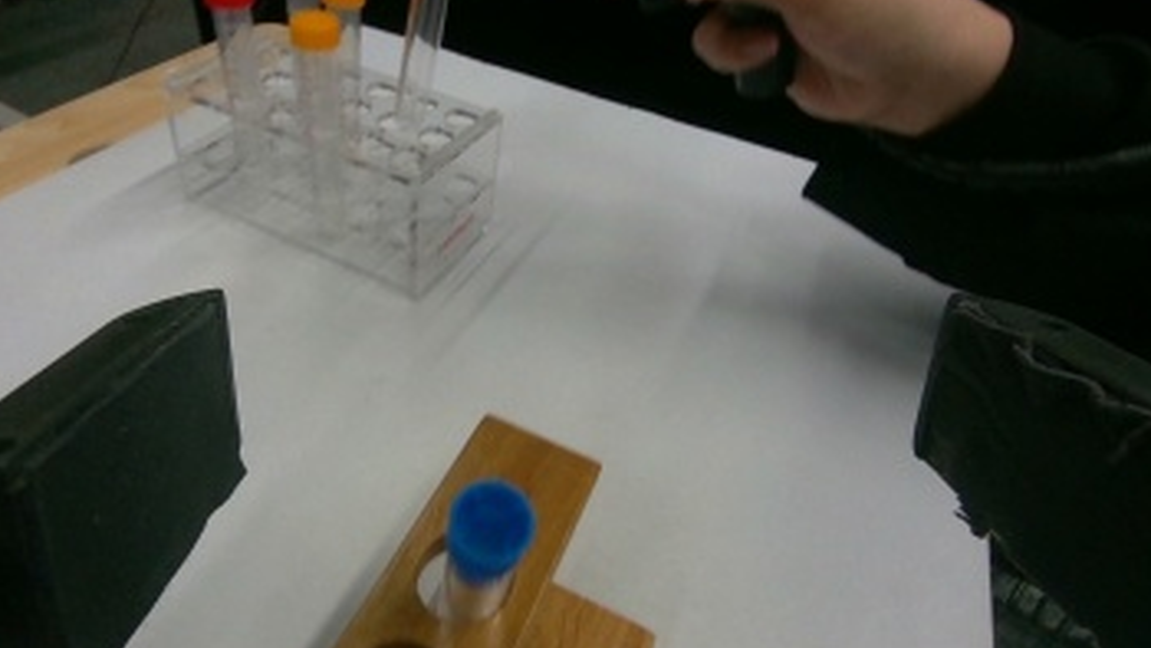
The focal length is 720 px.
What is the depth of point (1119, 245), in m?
0.286
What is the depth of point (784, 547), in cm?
27.4
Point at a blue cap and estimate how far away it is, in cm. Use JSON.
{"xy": [491, 511], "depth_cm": 13.6}
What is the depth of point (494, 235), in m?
0.406
